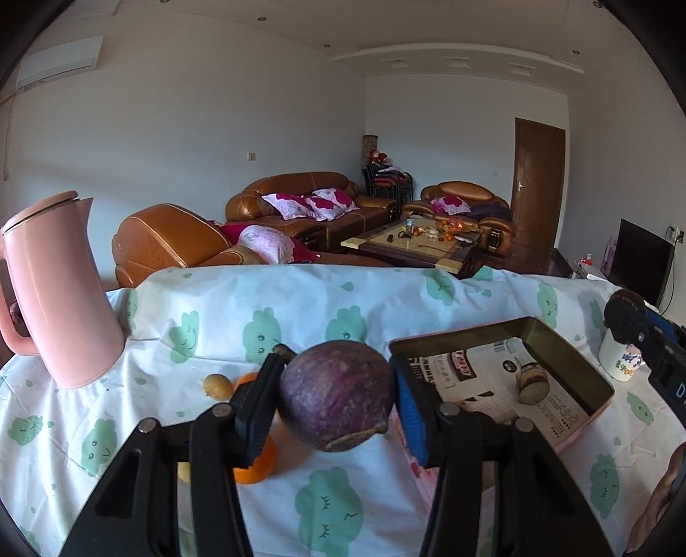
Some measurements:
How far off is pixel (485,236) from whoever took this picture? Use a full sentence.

Pixel (485,236) appears at a camera distance of 2.83 m.

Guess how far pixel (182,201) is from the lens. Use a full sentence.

The scene depth at pixel (182,201) is 2.00 m.

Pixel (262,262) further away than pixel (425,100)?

Nope.

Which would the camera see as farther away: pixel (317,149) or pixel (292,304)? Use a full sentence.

Of pixel (317,149) and pixel (292,304), the one farther from the camera is pixel (317,149).

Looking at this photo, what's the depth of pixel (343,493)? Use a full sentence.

The range from the camera to pixel (343,493) is 0.14 m.

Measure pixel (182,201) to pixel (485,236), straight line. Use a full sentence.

The distance of pixel (182,201) from pixel (485,236) is about 3.38 m.

